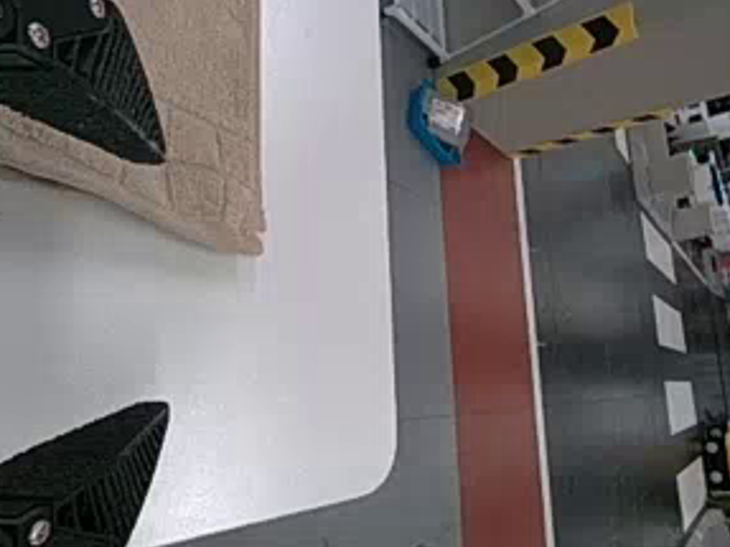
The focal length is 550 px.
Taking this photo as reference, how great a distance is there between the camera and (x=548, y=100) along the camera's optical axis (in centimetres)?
241.0

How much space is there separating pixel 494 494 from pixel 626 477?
2.384 m

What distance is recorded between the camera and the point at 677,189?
19.912 feet

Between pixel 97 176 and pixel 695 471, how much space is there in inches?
321.02

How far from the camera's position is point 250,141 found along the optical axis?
32.6 centimetres

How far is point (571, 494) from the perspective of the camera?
303.5cm

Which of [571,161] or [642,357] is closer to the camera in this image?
[571,161]

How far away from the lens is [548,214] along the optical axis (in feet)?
11.401

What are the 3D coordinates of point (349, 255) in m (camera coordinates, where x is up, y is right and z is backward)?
(0.013, -0.011, -0.398)

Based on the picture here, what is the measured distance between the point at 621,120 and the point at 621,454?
2635 millimetres

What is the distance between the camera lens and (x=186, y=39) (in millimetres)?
304

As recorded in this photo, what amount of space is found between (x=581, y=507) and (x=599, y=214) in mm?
2486

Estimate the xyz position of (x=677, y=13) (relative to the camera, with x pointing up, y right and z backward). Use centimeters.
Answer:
(89.2, 107.5, -186.8)

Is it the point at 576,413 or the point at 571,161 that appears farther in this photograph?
the point at 571,161

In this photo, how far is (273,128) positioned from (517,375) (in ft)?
8.265

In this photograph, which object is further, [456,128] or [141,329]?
[456,128]

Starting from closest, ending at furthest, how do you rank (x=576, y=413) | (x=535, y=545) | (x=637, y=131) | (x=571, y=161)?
(x=535, y=545) → (x=576, y=413) → (x=571, y=161) → (x=637, y=131)

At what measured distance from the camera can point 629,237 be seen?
551.2cm

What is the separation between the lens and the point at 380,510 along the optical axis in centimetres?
165.3

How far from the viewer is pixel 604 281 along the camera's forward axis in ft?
14.384

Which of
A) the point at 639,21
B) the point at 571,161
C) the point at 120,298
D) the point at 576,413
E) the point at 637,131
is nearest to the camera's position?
the point at 120,298

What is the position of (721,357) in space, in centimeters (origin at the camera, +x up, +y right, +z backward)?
(-171.9, 728.6, -1104.0)

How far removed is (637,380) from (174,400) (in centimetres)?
534.1
